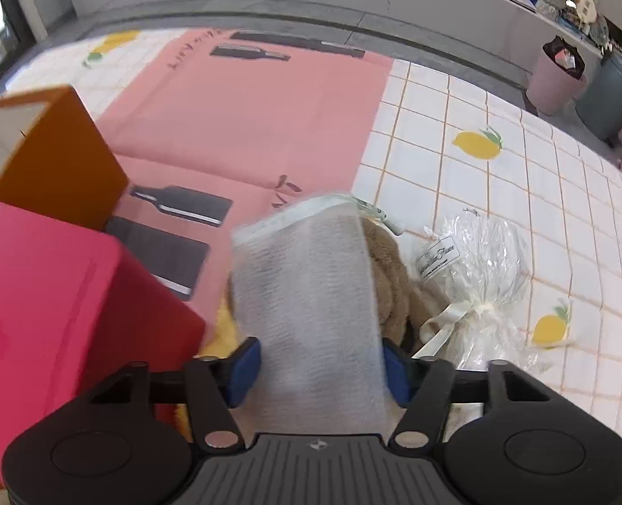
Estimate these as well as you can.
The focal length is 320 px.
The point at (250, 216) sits 0.230 m from the camera.
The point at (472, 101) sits 0.301 m from the camera.
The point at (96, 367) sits 0.084 m from the camera.
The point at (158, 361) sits 0.131 m from the camera.
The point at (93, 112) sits 0.283 m from the camera.
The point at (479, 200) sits 0.246 m from the camera.
